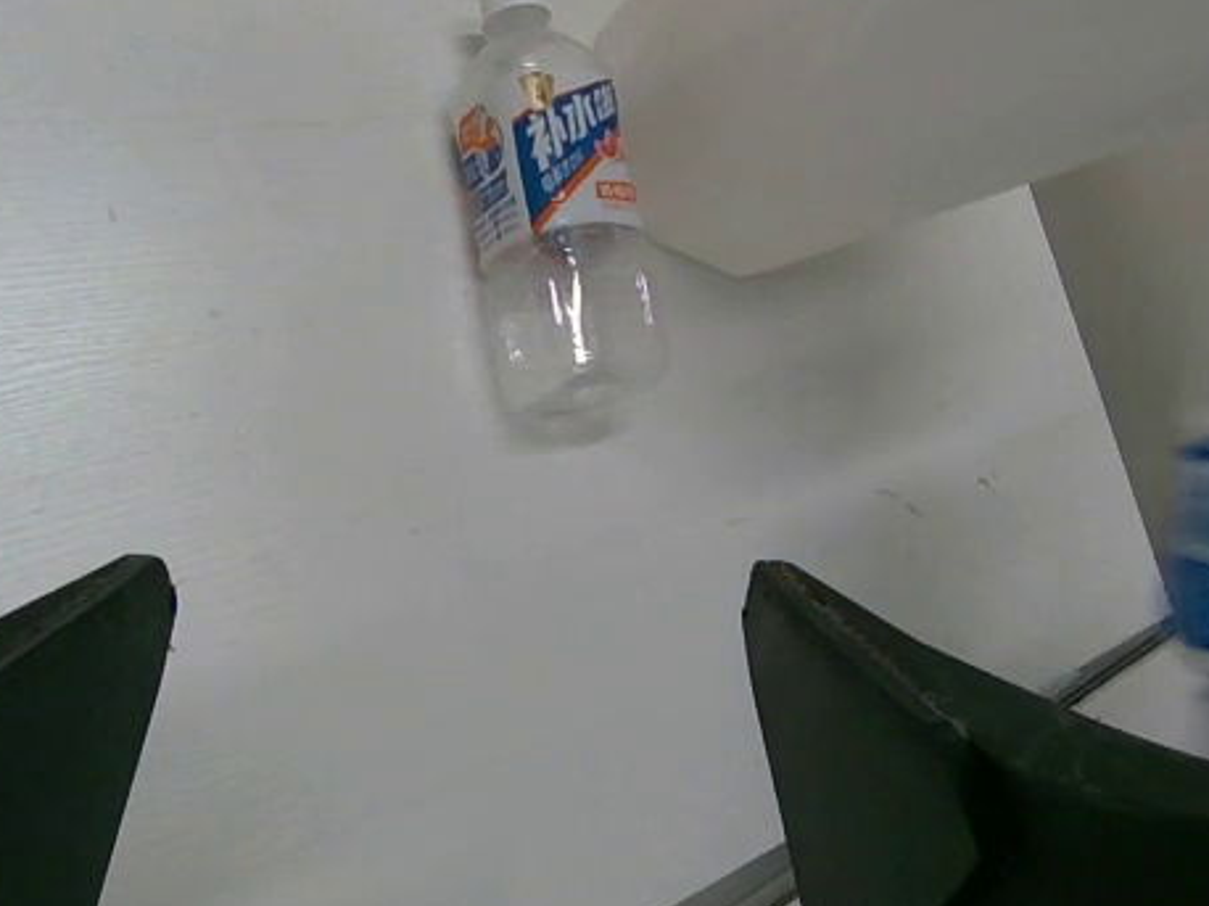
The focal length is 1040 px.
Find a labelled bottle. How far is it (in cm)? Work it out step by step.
Location: (553, 202)
Edge pixels: (469, 208), (633, 180)
Apparent span = √((633 − 469)² + (208 − 180)²) = 166 px
True span ≈ 7.4 cm
Depth = focal length × true span / apparent span = 1040 × 7.4 / 166 = 46.4 cm
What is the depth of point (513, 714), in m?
0.448
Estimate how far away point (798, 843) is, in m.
0.125
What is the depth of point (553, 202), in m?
0.431
